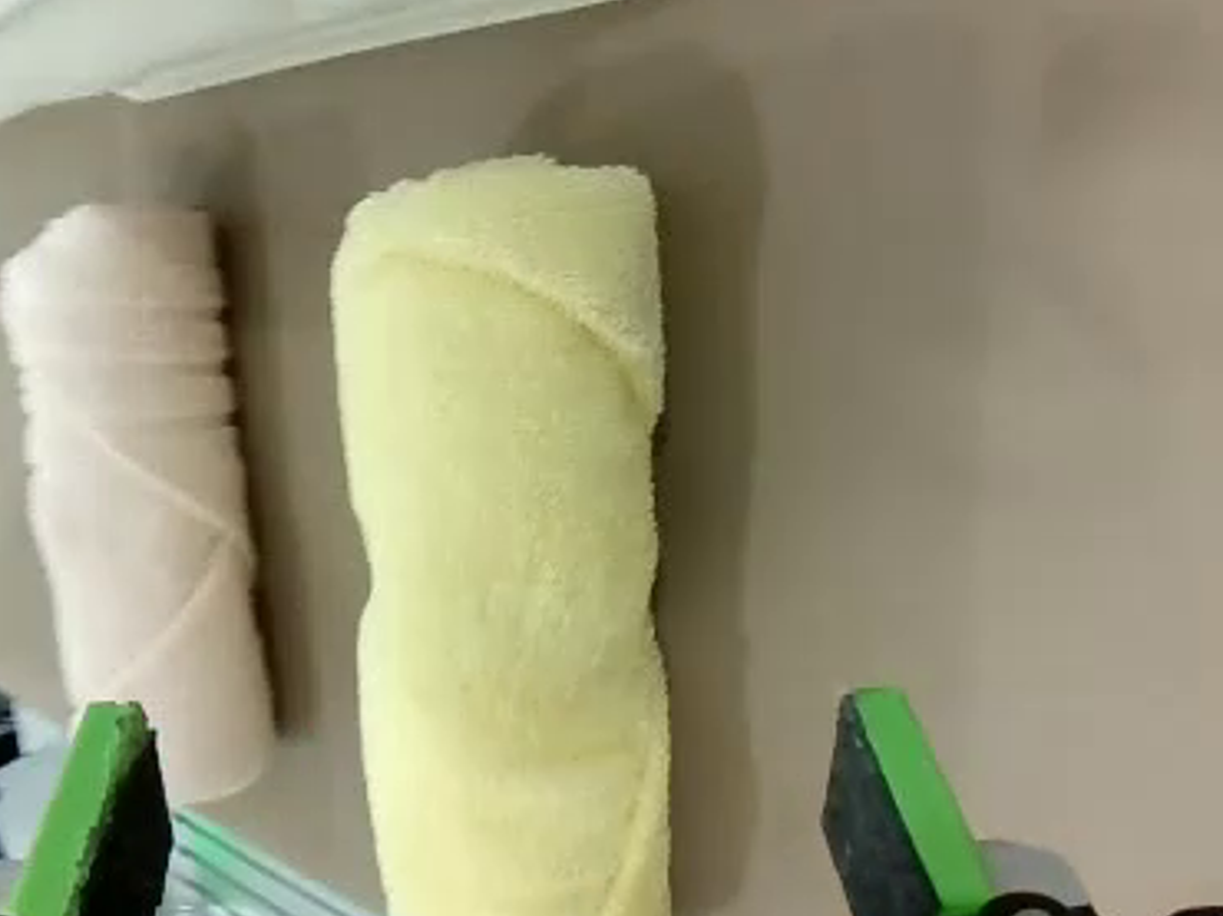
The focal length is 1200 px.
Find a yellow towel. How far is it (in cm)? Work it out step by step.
Position in the image: (507, 553)
Opposite edges: (369, 586), (657, 581)
Span in pixels = sqrt((657 - 369)^2 + (586 - 581)^2) = 288 px
Physical span ≈ 6.8 cm
Depth = focal length * physical span / span in pixels = 1200 * 6.8 / 288 = 28.3 cm
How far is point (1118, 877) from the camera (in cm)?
24.0
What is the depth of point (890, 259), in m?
0.26
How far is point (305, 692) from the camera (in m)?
0.44
